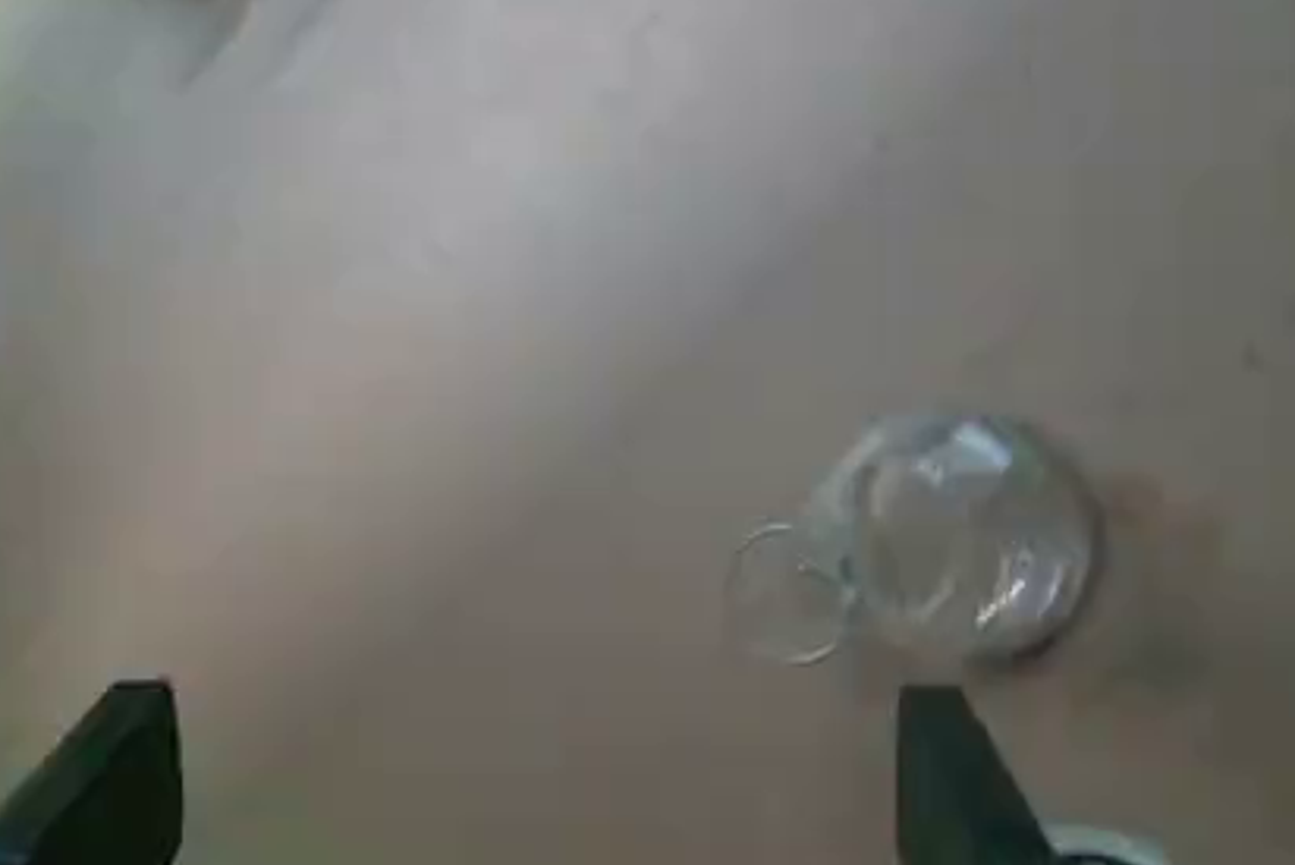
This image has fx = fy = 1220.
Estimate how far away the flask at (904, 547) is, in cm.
44.6
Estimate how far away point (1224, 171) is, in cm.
39.3
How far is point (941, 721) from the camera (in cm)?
13.0
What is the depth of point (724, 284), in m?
0.483
